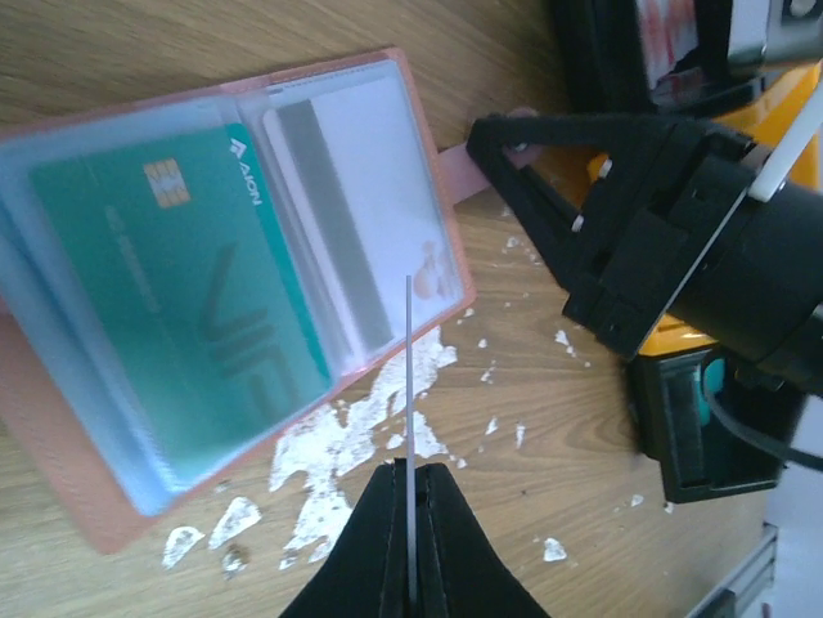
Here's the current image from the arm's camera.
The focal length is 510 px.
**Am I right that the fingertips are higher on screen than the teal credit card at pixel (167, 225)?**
no

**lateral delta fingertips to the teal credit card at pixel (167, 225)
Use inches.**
left by 2.6 in

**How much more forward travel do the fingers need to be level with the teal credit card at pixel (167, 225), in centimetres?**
about 6.2 cm

